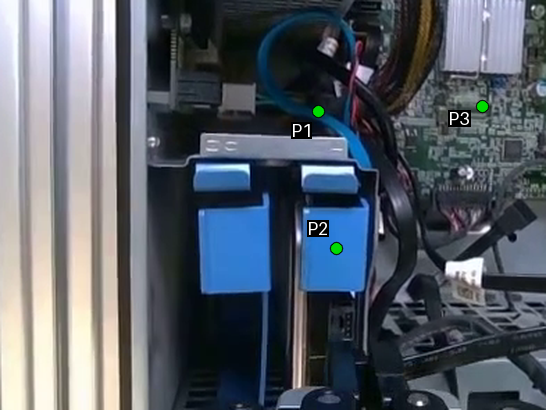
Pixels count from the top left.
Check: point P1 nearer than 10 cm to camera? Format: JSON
{"value": false}
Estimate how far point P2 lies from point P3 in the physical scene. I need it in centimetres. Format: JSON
{"value_cm": 17.6}
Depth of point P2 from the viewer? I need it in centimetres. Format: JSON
{"value_cm": 16.8}
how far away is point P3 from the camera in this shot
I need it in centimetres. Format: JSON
{"value_cm": 29.8}
